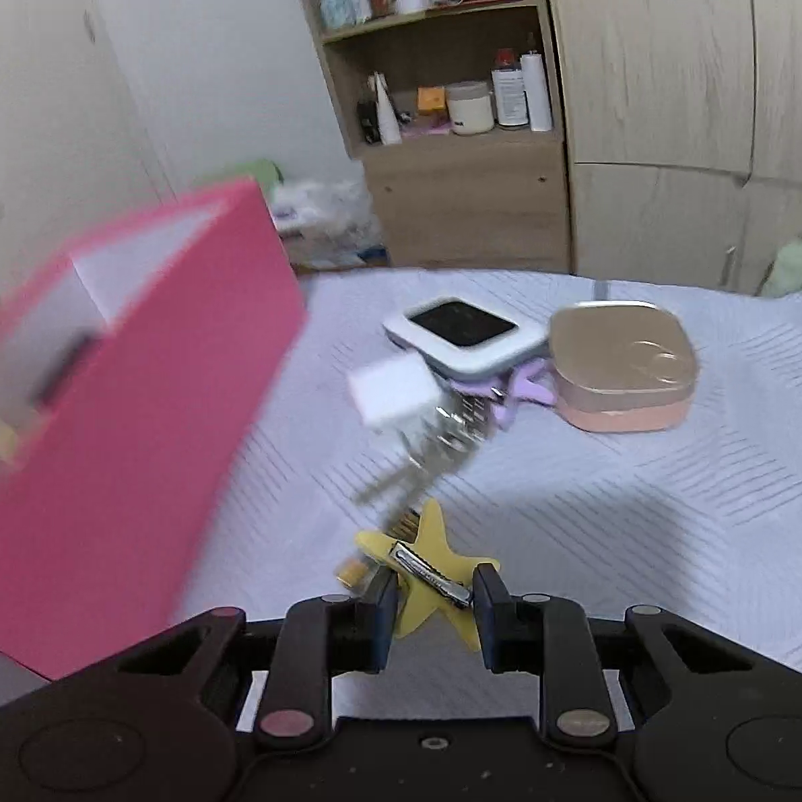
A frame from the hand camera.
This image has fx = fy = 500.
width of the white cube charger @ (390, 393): 4.0 cm
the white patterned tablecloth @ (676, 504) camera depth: 19.0 cm
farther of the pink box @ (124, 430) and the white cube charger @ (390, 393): the white cube charger
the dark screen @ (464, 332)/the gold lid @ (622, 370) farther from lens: the dark screen
